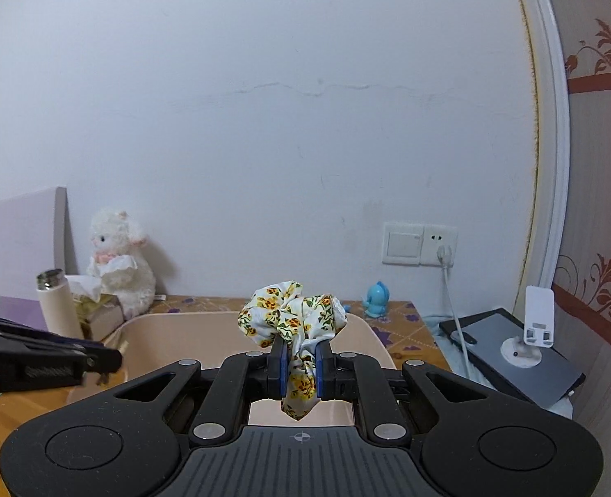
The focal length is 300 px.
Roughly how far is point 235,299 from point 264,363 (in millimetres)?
588

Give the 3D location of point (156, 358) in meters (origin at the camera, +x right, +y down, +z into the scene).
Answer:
(-0.196, 0.143, 0.352)

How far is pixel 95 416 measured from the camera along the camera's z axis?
1.96 inches

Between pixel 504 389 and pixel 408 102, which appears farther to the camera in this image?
pixel 408 102

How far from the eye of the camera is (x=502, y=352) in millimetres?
493

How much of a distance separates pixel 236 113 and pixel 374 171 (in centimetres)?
29.9

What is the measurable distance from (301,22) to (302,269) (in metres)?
0.533

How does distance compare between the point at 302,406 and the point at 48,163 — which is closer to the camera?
the point at 302,406

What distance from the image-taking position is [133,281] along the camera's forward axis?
55.9 cm

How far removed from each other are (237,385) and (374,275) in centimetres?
60.3

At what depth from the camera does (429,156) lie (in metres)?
0.581

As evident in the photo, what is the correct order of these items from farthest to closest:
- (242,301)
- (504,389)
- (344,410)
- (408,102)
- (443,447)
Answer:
1. (242,301)
2. (408,102)
3. (504,389)
4. (344,410)
5. (443,447)

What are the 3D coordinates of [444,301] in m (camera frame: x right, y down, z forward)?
(0.330, 0.120, 0.668)

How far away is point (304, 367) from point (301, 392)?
11mm

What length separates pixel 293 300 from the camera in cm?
14.1

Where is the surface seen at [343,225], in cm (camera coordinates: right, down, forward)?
(7.7, -4.6, 62.5)

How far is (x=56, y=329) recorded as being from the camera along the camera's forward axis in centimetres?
37.6

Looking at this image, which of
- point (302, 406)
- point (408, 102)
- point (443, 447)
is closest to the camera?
point (443, 447)

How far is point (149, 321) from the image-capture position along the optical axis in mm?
338

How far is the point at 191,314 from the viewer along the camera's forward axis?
0.350 meters

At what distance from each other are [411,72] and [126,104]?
2.019 feet

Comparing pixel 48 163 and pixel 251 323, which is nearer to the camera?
pixel 251 323

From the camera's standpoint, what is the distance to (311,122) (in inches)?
22.39
